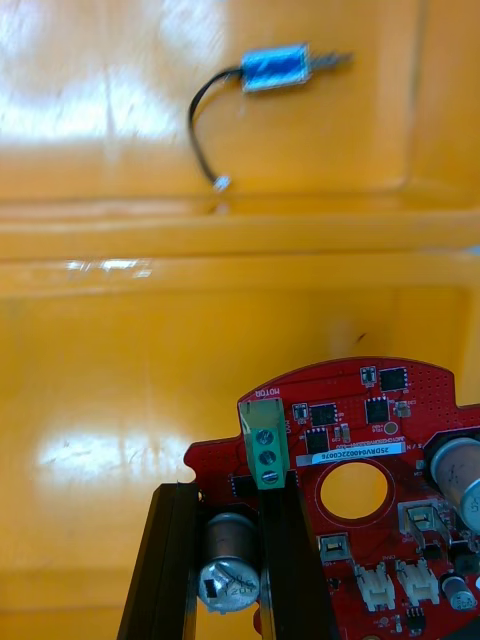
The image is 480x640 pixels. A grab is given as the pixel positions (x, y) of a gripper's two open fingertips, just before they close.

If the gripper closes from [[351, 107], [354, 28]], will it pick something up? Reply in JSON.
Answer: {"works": false, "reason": "misses"}

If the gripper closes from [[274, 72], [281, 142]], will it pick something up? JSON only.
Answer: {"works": false, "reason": "finger_hits_object"}

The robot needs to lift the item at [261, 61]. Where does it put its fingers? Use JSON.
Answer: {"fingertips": [[264, 30], [267, 116]]}

